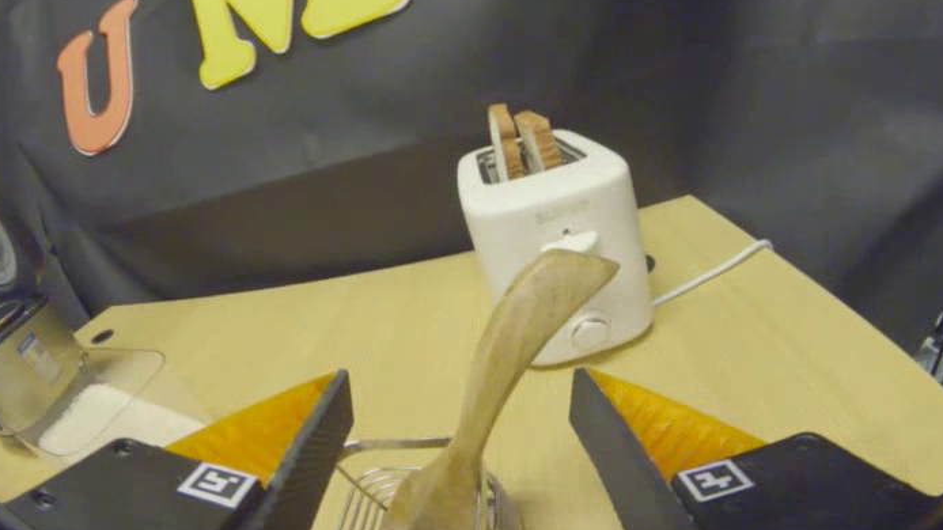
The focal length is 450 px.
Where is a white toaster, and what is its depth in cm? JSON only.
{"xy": [559, 208], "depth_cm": 29.2}
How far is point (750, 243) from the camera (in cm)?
38.4
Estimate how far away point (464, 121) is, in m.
0.503
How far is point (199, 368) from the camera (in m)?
0.457
